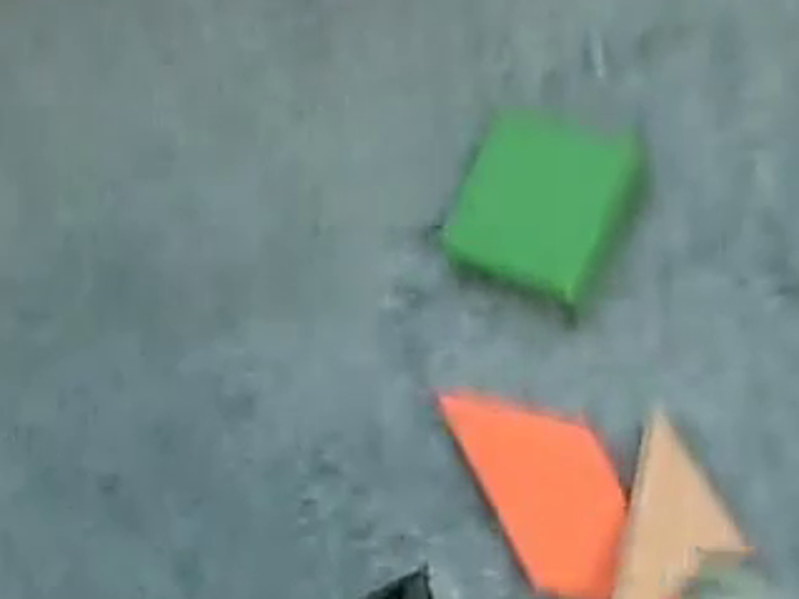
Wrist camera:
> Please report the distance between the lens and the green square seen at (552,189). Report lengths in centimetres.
About 24.5 centimetres.
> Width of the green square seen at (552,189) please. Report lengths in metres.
About 0.036 metres.
